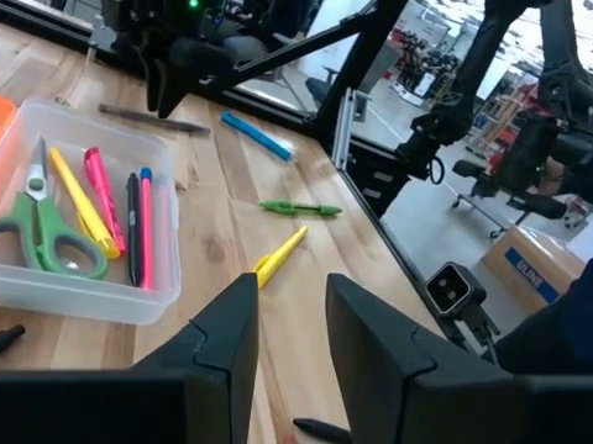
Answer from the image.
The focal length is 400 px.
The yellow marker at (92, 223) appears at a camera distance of 298 millimeters.
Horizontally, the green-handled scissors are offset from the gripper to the left.
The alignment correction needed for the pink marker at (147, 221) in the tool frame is 107 millimeters to the left and 56 millimeters down.
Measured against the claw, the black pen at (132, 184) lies left.
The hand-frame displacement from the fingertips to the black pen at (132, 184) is 129 millimeters to the left, 35 millimeters down and 263 millimeters forward.
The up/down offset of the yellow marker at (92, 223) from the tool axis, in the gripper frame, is 45 millimeters down.
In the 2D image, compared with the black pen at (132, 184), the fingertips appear lower.
